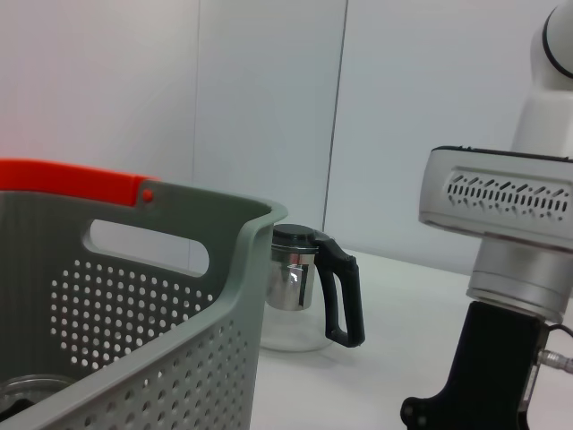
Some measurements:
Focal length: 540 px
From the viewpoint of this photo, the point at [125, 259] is 41 centimeters away.
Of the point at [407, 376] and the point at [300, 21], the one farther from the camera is the point at [300, 21].
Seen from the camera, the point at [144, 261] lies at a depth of 41 centimeters.
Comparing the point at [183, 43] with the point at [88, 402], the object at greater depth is the point at [183, 43].
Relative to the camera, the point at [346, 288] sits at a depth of 54 centimeters.
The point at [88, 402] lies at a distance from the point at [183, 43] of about 48 centimeters.
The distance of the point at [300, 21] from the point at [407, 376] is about 51 centimeters.
